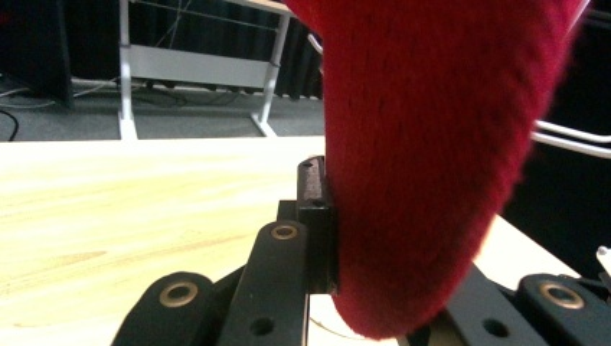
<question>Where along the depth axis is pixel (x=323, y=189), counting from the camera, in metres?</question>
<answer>Approximately 0.094 metres.</answer>
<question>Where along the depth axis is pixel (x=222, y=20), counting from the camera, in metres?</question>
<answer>Approximately 1.668 metres.</answer>
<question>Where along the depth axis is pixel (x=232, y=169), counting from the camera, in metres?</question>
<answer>Approximately 0.434 metres.</answer>
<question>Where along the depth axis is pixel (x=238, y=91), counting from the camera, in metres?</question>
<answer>Approximately 2.196 metres.</answer>
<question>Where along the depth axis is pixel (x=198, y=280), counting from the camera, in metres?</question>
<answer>Approximately 0.062 metres.</answer>
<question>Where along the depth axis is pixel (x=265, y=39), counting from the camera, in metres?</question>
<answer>Approximately 1.826 metres.</answer>
